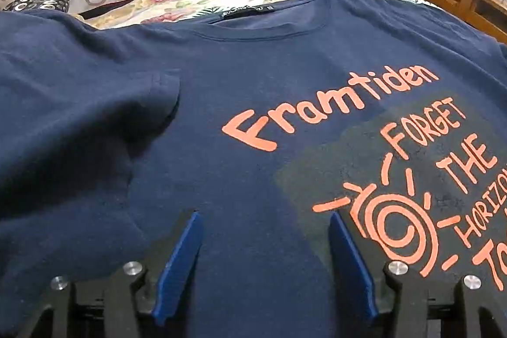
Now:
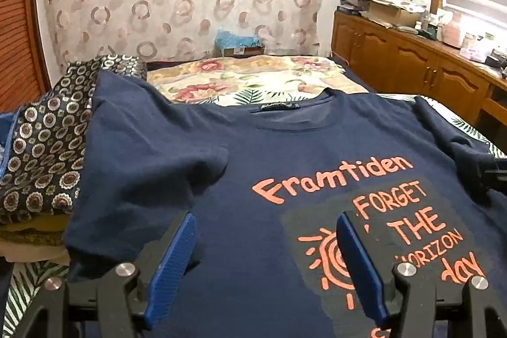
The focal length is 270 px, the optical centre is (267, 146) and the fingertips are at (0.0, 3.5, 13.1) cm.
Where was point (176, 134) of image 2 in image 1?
[102, 70]
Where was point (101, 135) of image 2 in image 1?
out of view
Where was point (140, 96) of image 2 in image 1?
[43, 30]
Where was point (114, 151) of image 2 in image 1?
out of view
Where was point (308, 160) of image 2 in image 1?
[301, 77]
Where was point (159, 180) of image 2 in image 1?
[61, 150]
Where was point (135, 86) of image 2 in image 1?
[39, 19]
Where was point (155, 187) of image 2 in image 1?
[55, 163]
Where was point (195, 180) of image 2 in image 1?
[131, 135]
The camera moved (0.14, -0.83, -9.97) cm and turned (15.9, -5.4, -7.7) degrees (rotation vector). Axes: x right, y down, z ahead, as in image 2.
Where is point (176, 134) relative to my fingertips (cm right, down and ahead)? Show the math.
In image 1: (102, 70)
Lens distortion: too large to triangulate
Estimated depth ~ 28.6 cm
Right of the camera ~ -10.0 cm
Down from the camera ~ -1.4 cm
From the fingertips = (right, down, depth) - fingertips = (-10.0, -1.4, 28.6) - (0.0, 3.5, 13.1) = (-10.0, -4.9, 15.5) cm
Between the fingers? no
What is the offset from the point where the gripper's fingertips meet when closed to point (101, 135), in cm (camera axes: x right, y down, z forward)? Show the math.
In image 1: out of view, so can't triangulate
Estimated depth ~ 17.9 cm
Right of the camera ~ -12.9 cm
Down from the camera ~ -0.9 cm
From the fingertips = (right, down, depth) - fingertips = (-12.9, -0.9, 17.9) - (0.0, 3.5, 13.1) = (-12.9, -4.4, 4.8) cm
Between the fingers? no
